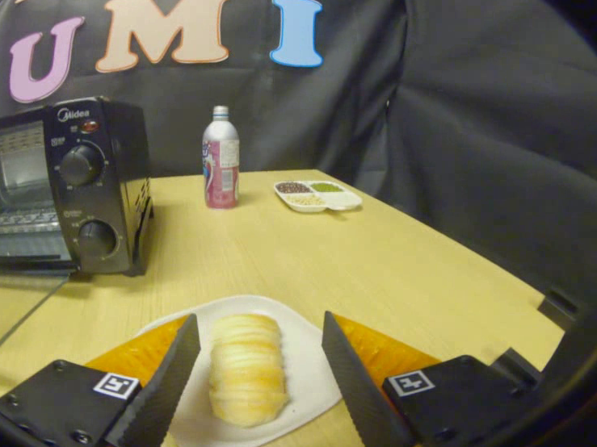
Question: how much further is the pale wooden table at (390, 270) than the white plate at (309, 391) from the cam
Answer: 17.5 centimeters.

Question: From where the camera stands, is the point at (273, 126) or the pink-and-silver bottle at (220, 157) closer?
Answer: The pink-and-silver bottle at (220, 157).

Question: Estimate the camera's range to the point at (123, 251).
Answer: 21.2 centimeters.

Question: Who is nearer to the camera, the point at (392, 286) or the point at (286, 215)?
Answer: The point at (392, 286).

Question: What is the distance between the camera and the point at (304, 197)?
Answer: 50.1 centimeters.

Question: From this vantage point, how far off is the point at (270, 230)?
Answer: 39.8 centimeters.

